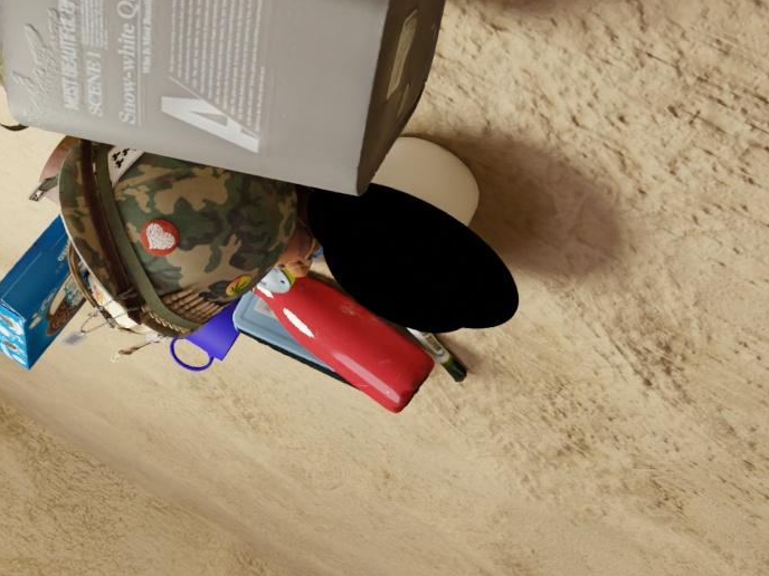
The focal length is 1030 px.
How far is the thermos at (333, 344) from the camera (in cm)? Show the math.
Edge pixels: (254, 288), (412, 398)
Physical size parallel to the image plane ≈ 20.6 cm
Size in pixels = √((412 - 254)² + (398 - 288)²) = 193 px
Depth = focal length · physical size / size in pixels = 1030 · 20.6 / 193 = 109.9 cm
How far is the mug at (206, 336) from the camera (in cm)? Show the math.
Edge pixels: (169, 346), (237, 305)
Physical size parallel to the image plane ≈ 9.9 cm
Size in pixels = √((237 - 169)² + (346 - 305)²) = 79 px
Depth = focal length · physical size / size in pixels = 1030 · 9.9 / 79 = 129.1 cm
